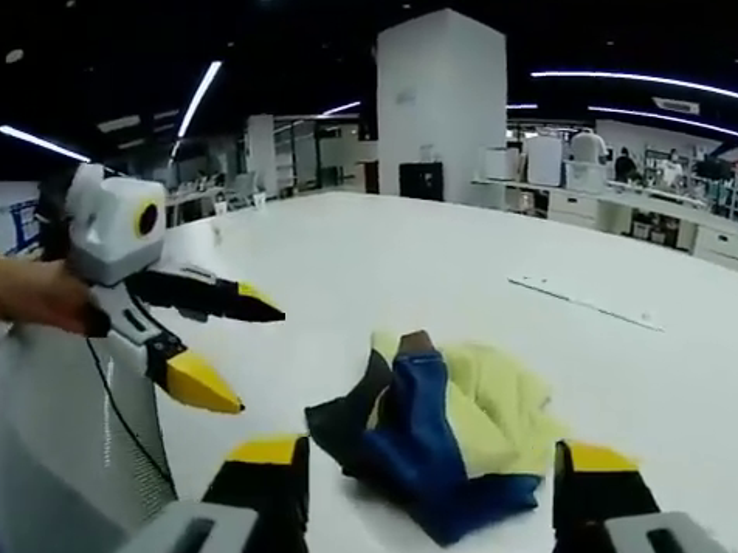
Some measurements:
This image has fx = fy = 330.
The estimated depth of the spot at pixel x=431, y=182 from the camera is 108.9 inches.
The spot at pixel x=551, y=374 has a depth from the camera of 11.8 inches.
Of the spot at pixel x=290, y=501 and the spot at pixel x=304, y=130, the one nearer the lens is the spot at pixel x=290, y=501.
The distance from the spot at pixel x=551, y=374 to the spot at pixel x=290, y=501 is 12.7 inches.
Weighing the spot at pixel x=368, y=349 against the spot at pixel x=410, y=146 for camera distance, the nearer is the spot at pixel x=368, y=349.
